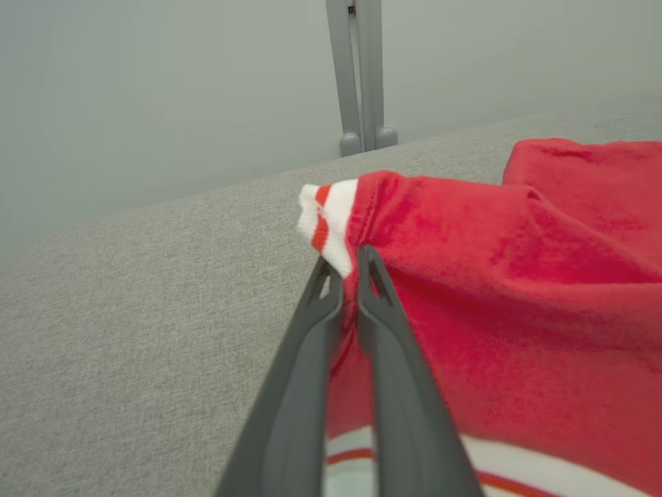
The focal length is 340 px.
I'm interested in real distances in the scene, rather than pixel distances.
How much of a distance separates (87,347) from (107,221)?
145mm

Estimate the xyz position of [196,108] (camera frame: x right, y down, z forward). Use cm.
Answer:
(-21.2, -22.2, 52.6)

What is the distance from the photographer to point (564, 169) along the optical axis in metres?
0.20

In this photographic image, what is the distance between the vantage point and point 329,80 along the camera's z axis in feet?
1.77

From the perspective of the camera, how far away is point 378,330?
0.07 metres

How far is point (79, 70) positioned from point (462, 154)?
0.52m

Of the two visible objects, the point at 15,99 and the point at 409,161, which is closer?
the point at 409,161

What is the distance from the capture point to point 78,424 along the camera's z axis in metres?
0.17

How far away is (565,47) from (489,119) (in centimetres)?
17.2

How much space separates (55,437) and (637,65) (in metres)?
1.00

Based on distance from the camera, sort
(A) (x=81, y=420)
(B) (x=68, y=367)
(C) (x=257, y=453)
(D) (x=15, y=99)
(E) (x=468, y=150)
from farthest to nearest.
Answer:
(D) (x=15, y=99) > (E) (x=468, y=150) > (B) (x=68, y=367) > (A) (x=81, y=420) > (C) (x=257, y=453)

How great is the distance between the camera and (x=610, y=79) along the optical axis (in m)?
0.64

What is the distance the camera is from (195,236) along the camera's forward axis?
25.7cm

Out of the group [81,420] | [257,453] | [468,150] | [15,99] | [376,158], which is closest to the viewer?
[257,453]

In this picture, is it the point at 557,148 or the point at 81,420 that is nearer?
the point at 81,420

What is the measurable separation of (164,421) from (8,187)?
0.62m

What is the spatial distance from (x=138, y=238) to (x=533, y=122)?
376 mm

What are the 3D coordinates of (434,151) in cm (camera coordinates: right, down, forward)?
(9.5, -8.9, 30.3)

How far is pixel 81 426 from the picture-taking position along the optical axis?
16.4cm

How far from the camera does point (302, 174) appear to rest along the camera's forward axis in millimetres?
319

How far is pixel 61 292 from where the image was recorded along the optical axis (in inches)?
9.27

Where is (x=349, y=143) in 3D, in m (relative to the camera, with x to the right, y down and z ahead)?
(0.035, -0.196, 0.617)

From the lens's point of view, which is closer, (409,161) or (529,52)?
(409,161)
